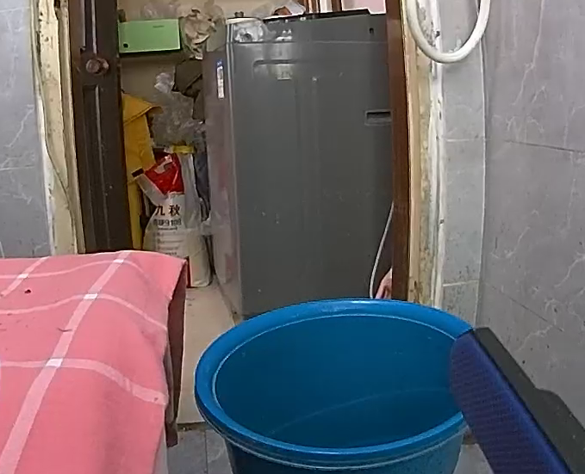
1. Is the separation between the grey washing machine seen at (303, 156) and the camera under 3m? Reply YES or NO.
YES
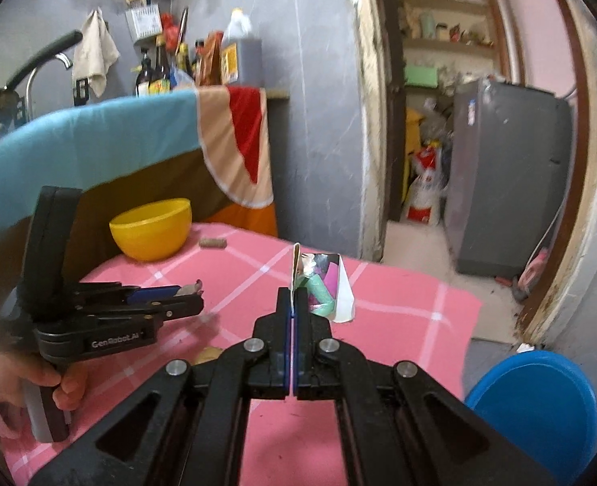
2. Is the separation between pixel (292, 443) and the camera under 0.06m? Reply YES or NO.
NO
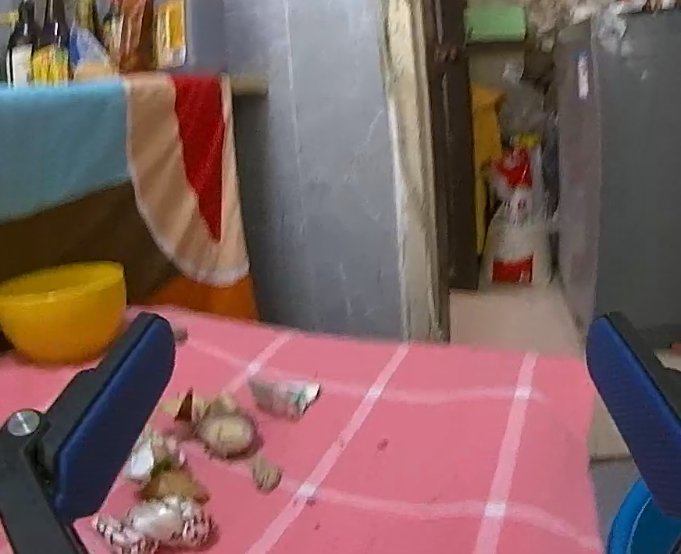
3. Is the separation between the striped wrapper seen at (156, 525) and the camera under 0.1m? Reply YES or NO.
NO
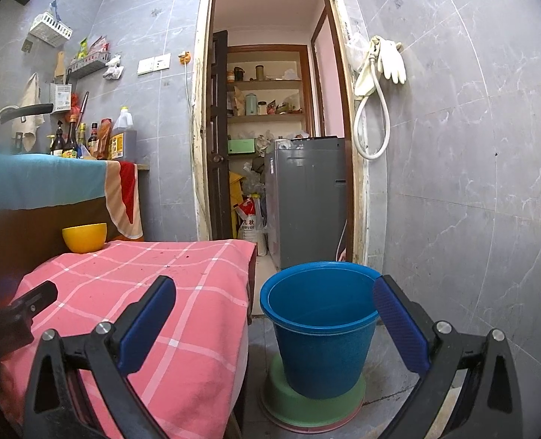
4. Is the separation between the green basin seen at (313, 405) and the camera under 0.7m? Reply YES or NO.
YES
